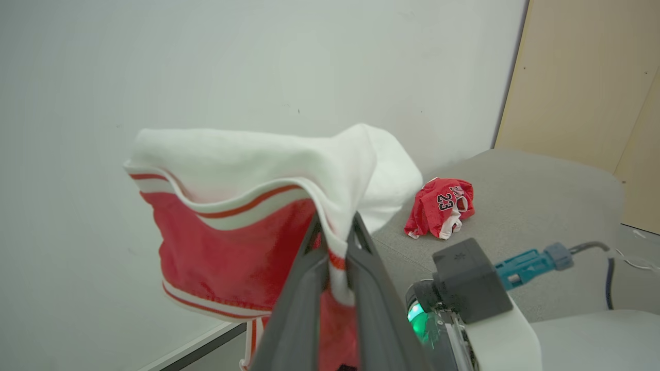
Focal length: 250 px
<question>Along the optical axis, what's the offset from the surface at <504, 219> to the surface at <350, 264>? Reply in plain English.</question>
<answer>Around -51.3 cm, I think.</answer>
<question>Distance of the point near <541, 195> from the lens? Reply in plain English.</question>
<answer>I'd say 69.5 cm.</answer>
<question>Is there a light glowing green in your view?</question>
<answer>Yes, there is.</answer>
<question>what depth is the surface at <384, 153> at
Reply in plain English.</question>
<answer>Around 12.4 cm.</answer>
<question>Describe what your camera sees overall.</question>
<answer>Your gripper's dark fingers are holding up a piece of red and white fabric with striped trim, close to the camera. Behind it, a crumpled red garment lies on a grey surface beside a pale wall, with light wood-coloured panels at the right. Part of a white and grey robot arm with a cable and a blue connector is also in view.</answer>
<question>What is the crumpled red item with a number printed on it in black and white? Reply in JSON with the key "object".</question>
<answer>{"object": "sports jersey"}</answer>
